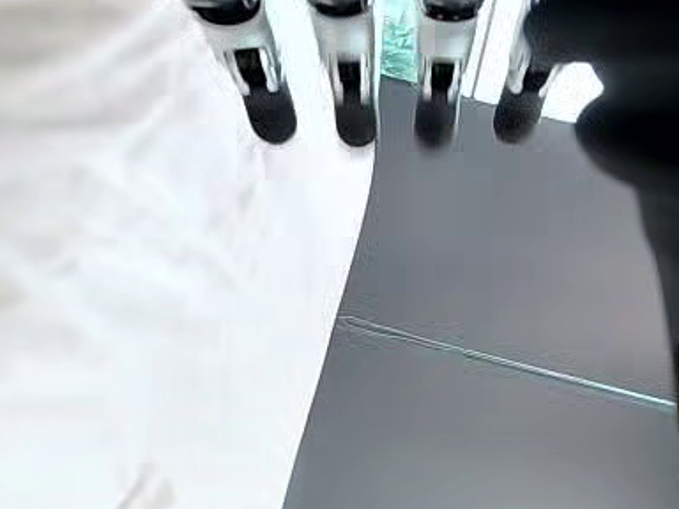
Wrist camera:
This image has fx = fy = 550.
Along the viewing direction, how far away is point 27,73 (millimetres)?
233 mm
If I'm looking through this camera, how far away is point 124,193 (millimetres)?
301 mm
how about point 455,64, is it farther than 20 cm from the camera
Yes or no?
no
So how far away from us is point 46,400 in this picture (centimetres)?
28.4 cm
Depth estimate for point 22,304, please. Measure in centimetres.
25.0 cm
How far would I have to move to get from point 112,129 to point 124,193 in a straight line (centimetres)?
3.8 cm
